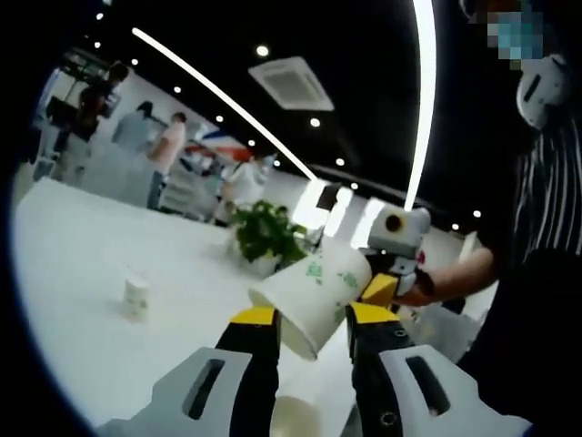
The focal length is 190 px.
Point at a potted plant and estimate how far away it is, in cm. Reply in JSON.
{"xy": [265, 231], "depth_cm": 73.6}
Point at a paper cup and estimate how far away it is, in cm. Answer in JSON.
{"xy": [310, 291], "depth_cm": 12.0}
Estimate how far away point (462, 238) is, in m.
4.386
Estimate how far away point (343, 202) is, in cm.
590.6
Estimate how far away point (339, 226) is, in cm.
575.4
